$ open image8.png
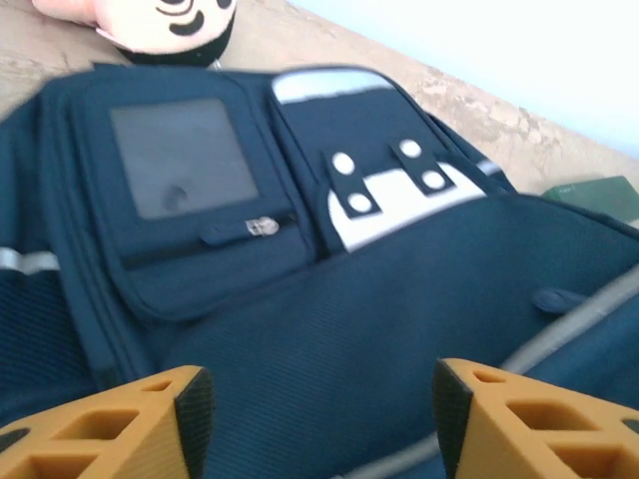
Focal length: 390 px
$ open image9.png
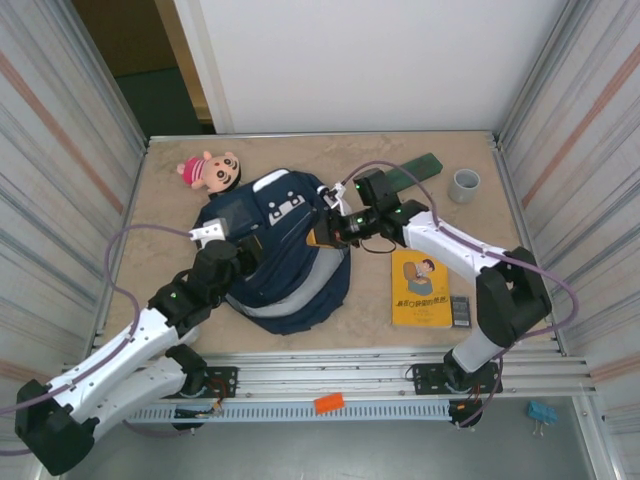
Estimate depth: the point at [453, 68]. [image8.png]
0.58 m
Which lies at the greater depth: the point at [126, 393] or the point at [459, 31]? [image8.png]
the point at [459, 31]
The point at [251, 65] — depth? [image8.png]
0.40 m
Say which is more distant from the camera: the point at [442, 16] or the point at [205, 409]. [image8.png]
the point at [442, 16]
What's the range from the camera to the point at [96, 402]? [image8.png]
0.07 m
